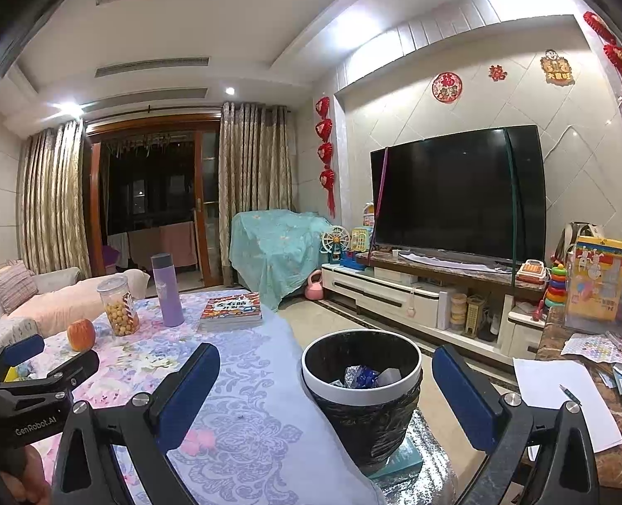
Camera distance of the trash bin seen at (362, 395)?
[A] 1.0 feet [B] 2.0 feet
A

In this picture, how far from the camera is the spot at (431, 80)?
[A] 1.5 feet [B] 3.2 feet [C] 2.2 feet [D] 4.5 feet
D

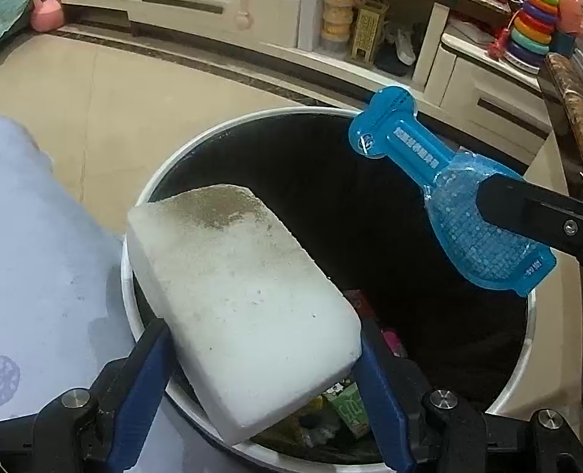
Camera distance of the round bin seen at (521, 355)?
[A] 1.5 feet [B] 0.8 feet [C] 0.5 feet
C

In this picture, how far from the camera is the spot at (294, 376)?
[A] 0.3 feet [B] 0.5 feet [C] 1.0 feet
A

